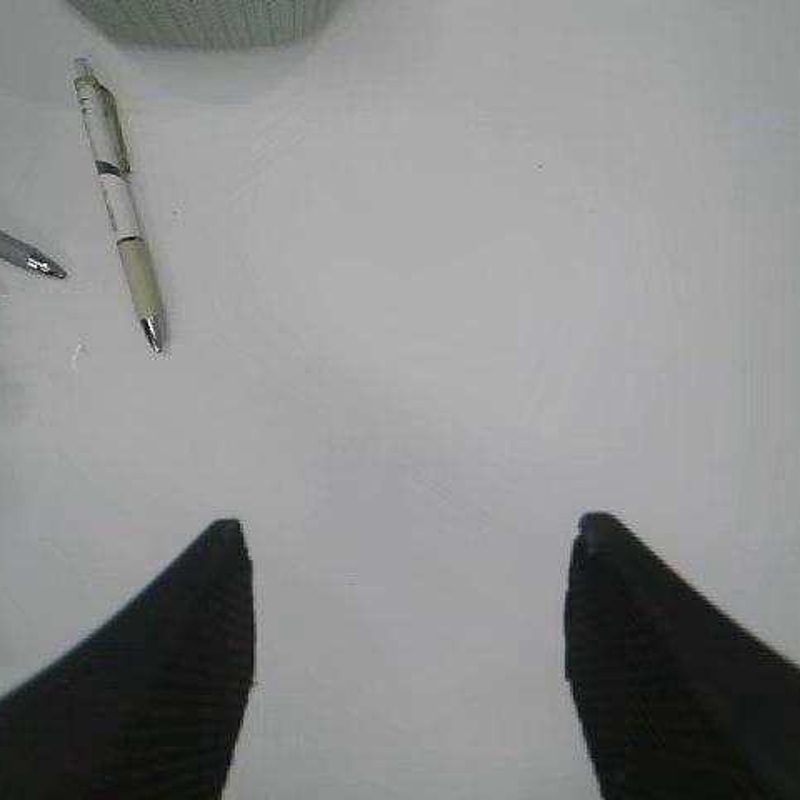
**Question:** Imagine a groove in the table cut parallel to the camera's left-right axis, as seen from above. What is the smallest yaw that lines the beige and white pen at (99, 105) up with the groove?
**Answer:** 74 deg

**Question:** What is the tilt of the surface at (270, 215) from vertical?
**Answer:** 90 deg

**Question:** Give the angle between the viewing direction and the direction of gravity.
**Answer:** 6 deg

